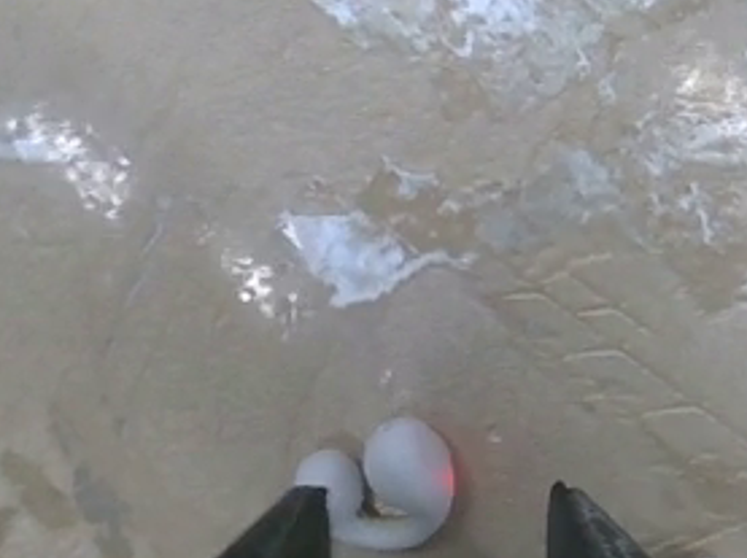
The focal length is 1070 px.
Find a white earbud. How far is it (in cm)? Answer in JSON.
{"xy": [411, 473], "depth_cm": 18.6}
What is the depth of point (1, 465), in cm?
20.5
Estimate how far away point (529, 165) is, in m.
0.179
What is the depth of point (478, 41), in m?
0.178
